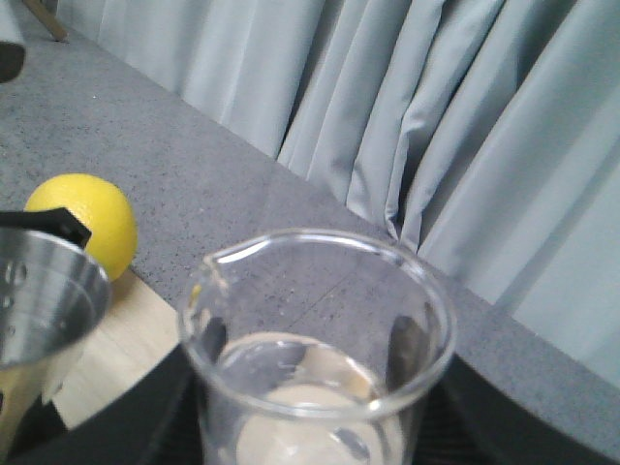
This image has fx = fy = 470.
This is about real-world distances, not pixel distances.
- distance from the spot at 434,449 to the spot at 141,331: 25.9 cm
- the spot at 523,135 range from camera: 48.5 cm
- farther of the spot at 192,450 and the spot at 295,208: the spot at 295,208
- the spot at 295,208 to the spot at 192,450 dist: 49.5 cm
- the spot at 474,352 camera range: 45.0 cm
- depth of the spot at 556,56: 45.2 cm
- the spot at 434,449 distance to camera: 6.9 cm
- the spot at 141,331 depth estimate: 29.3 cm
